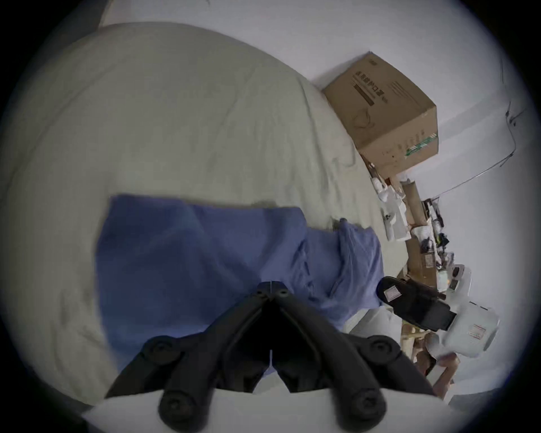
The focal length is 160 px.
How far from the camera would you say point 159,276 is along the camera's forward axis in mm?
94

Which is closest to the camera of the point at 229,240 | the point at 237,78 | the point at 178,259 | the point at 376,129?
the point at 178,259

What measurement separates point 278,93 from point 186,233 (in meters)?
0.427

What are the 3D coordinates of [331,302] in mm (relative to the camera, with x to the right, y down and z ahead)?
(73, 102, 166)

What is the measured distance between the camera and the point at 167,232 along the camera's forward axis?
0.355ft

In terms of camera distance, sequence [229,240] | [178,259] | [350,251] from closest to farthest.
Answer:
1. [178,259]
2. [229,240]
3. [350,251]

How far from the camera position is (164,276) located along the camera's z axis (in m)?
0.096

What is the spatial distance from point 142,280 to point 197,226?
6.2 centimetres

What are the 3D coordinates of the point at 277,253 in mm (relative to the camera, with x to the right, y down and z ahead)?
(7, 35, 155)

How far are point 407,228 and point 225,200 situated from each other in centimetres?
92.3

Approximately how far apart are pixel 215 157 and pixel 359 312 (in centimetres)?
37.2

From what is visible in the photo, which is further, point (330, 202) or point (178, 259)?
point (330, 202)

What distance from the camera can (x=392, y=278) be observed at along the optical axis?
16.6cm

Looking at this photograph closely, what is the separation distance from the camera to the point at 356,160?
55.3 cm

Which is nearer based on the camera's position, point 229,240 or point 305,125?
point 229,240

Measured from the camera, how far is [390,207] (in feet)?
2.179

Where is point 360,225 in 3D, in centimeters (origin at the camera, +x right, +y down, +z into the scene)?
(21.9, 1.9, 35.2)

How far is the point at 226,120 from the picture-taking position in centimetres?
20.0

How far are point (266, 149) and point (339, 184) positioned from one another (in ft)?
0.676

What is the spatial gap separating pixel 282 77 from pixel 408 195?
157.9cm

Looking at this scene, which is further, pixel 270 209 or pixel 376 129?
pixel 376 129

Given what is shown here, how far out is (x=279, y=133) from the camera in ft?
0.874

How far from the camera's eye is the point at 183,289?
0.101 metres
